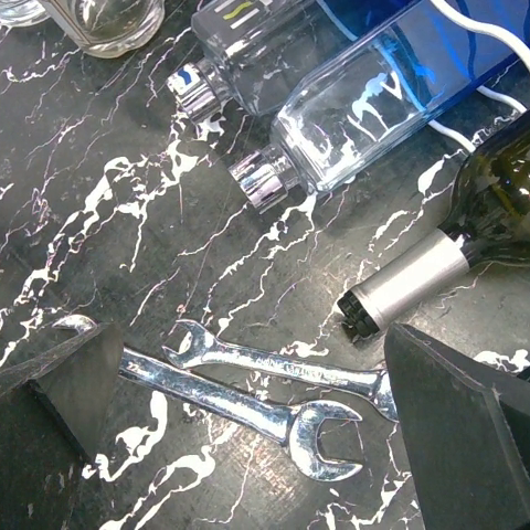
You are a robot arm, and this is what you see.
If a scanner swept across the photo starting from its left edge, which would it reach first, the neighbour bottle at <411, 69> or the wrench at <287, 424>? Answer: the wrench
After rotating the photo 90 degrees counterclockwise, is the neighbour bottle at <411, 69> higher or lower than the wrench at <287, 424>? Answer: higher
